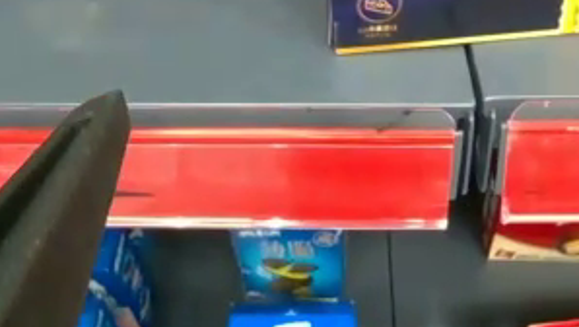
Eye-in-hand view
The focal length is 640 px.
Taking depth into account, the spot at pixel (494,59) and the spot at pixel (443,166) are 4.9 cm apart.
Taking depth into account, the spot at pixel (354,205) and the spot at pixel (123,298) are 35.3 cm apart.
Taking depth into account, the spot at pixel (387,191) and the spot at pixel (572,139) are 7.0 cm apart.
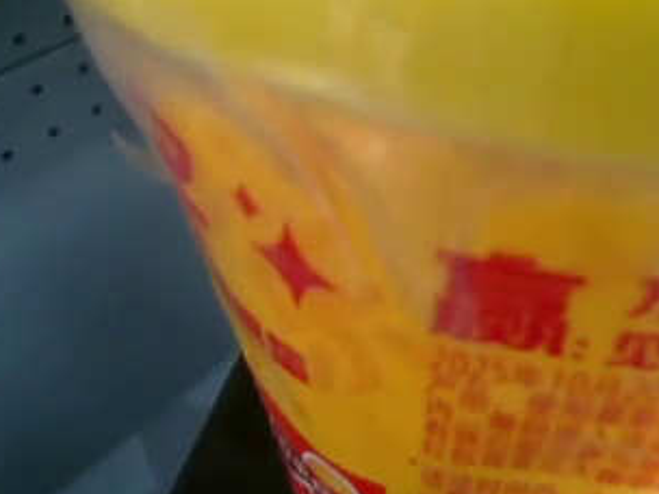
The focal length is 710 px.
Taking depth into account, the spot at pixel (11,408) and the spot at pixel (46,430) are 1.8 cm apart.
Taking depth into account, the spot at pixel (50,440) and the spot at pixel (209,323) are 7.3 cm apart.
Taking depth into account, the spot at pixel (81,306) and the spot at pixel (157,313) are 3.2 cm apart.
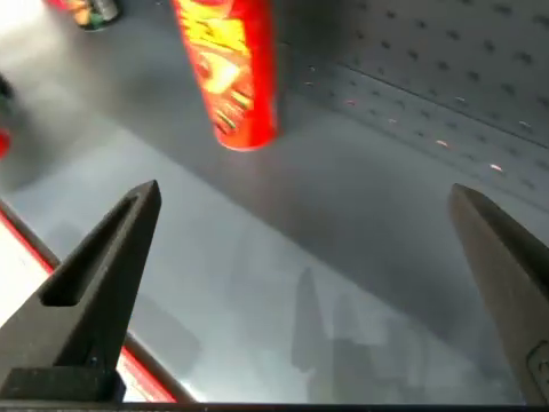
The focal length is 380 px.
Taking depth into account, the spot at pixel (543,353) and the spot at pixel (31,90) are 55.2 cm apart.
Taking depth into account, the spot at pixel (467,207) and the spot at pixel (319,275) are 20.6 cm apart.
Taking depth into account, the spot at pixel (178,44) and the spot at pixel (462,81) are 36.1 cm apart.
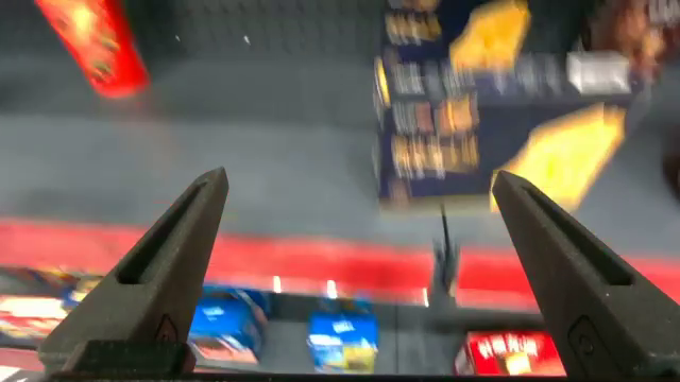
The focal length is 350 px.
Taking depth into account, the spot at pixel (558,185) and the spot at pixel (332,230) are 17.5 cm apart.
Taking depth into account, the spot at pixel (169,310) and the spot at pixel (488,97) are 20.5 cm apart.
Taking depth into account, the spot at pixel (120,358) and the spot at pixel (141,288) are 1.7 cm apart.
